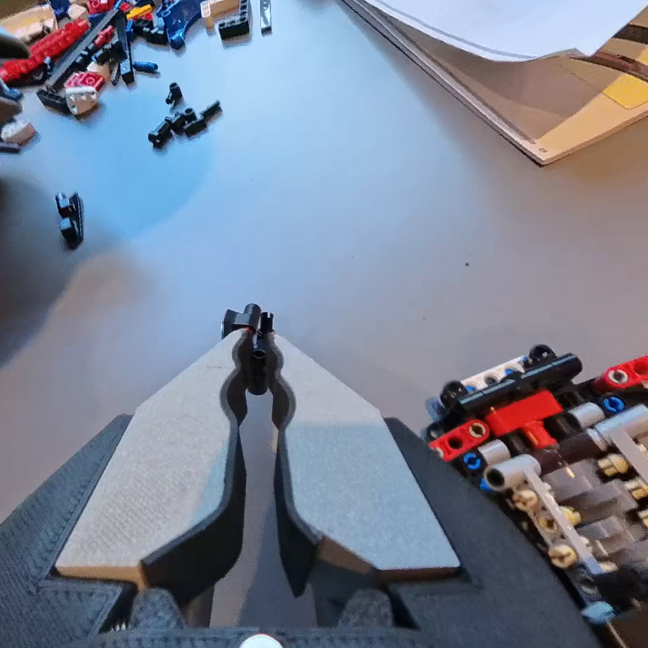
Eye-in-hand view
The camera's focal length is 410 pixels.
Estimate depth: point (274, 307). 21.3 cm from the camera.
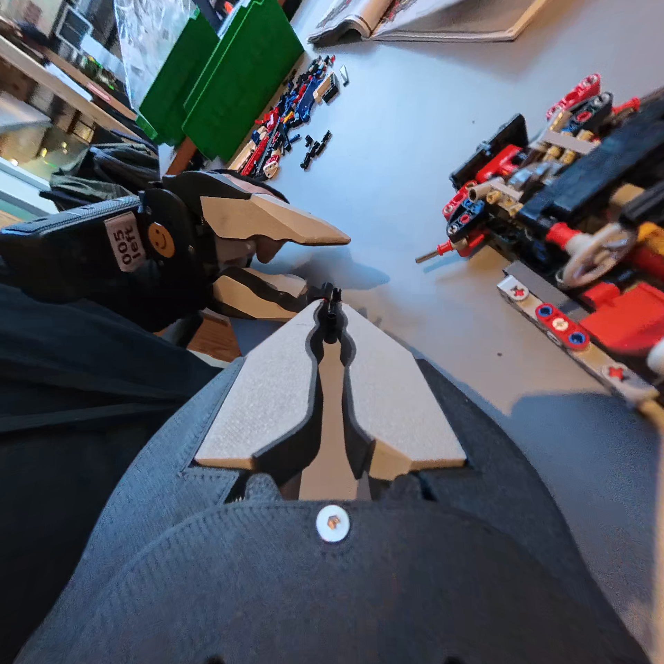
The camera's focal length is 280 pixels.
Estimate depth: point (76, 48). 400.3 cm from the camera.
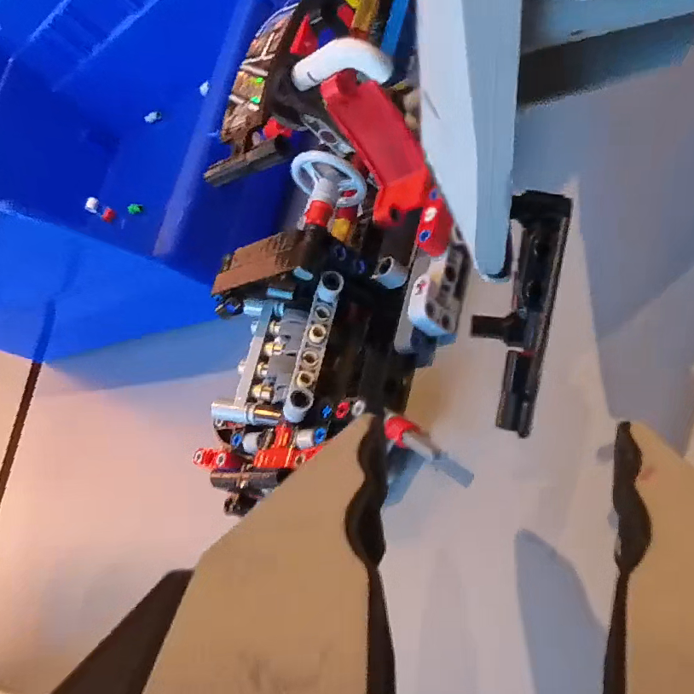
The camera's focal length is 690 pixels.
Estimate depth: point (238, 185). 34.0 cm from the camera.
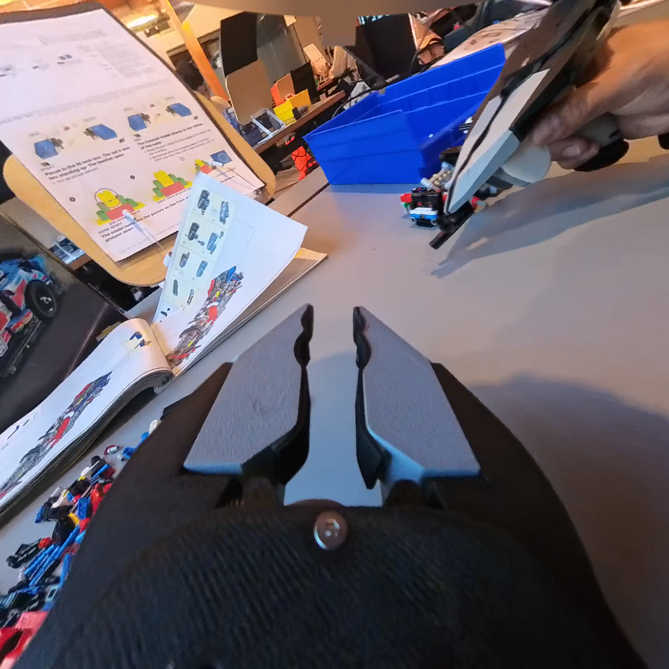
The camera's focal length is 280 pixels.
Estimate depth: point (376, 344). 10.3 cm from the camera.
